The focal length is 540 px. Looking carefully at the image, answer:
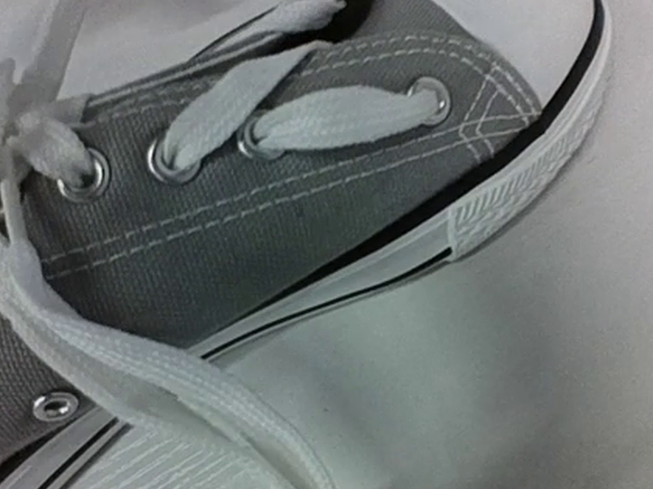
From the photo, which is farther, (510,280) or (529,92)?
(510,280)

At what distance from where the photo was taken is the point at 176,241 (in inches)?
3.52

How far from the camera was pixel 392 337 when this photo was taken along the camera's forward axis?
128 mm

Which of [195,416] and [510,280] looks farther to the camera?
[510,280]

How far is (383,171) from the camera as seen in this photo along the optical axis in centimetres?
9.8

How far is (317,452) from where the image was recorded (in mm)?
118

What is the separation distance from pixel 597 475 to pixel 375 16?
11.8cm

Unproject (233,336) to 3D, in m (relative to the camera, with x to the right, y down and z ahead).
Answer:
(-0.021, 0.021, 0.121)

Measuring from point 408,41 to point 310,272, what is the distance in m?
0.050

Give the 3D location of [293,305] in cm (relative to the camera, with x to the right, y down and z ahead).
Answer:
(-0.7, 1.3, 11.9)

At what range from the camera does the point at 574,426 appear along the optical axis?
0.374 ft

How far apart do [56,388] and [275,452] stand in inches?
1.58

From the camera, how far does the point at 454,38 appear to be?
0.102m

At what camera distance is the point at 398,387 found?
12.3 centimetres

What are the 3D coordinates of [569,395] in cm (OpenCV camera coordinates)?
(5.9, 3.6, 11.7)

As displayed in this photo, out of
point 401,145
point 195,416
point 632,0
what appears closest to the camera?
point 195,416

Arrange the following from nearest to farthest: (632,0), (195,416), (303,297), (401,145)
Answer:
(195,416)
(401,145)
(303,297)
(632,0)

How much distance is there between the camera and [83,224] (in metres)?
0.085

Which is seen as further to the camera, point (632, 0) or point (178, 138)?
point (632, 0)

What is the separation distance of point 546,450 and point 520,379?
19 millimetres

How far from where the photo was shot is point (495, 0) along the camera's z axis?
0.112 metres

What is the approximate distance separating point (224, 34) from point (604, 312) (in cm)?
15.1

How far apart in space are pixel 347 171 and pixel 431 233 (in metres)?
0.030
